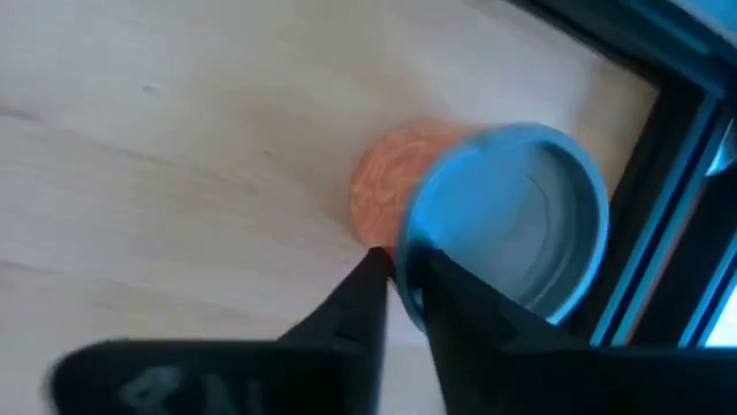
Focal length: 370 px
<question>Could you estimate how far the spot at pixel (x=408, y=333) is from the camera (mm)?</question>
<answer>Somewhere near 152 mm.</answer>
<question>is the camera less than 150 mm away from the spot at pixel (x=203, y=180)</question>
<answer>Yes.</answer>
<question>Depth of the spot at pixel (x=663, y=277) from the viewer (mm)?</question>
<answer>Roughly 181 mm.</answer>
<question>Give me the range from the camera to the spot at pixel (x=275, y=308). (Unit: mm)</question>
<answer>Somewhere near 136 mm.</answer>
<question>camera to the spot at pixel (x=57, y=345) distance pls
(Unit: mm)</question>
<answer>Its depth is about 121 mm.</answer>
